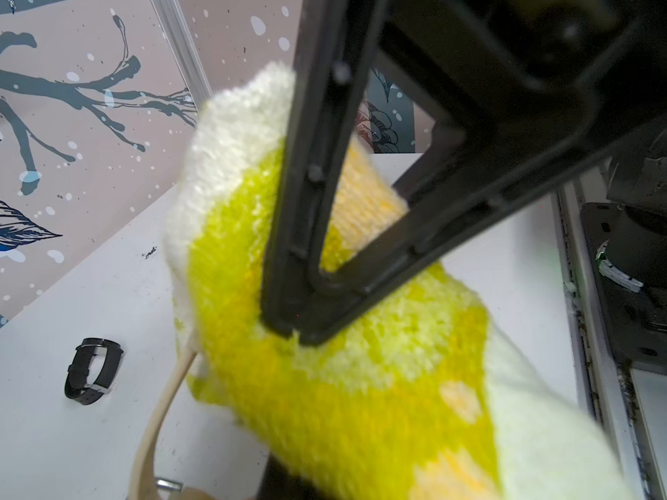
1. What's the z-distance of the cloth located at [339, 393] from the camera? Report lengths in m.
About 0.064m.
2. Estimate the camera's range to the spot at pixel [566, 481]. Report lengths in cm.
Its depth is about 6.5cm.
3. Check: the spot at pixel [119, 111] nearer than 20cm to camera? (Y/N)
N
